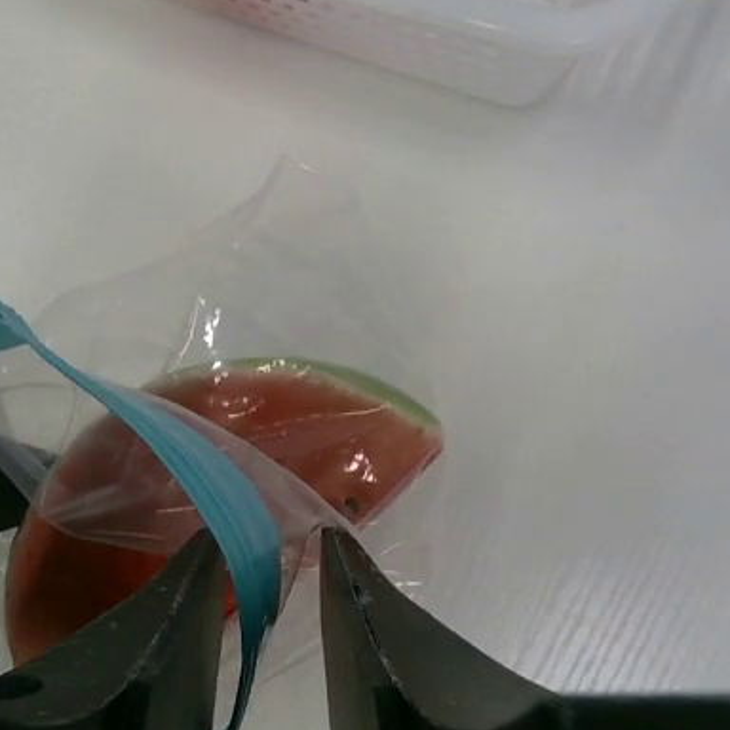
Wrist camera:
How far in the gripper's pointing direction does the zip-top bag seen at (299, 236) lie beyond the fingertips in centimetres? (Use "None" if it's out of view.) approximately 19.8 cm
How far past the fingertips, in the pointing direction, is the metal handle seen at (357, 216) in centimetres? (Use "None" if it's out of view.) None
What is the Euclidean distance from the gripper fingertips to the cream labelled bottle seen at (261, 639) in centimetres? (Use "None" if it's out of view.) None
